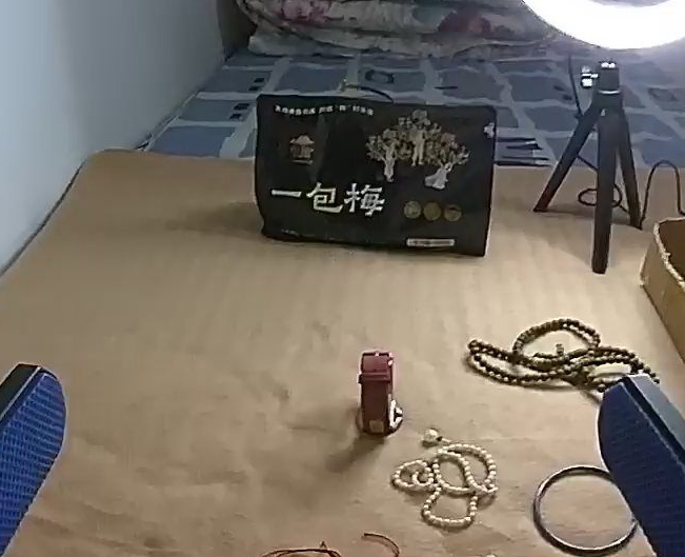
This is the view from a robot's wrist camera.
The camera sees the tan blanket located at (x=156, y=327) at a depth of 0.537 m.
The camera sees point (x=481, y=15) at a depth of 1.286 m.
The camera sees point (x=155, y=305) at a depth of 0.565 m.
The camera sees point (x=448, y=154) at a depth of 0.607 m.
The camera sees point (x=442, y=340) at a depth of 0.531 m.
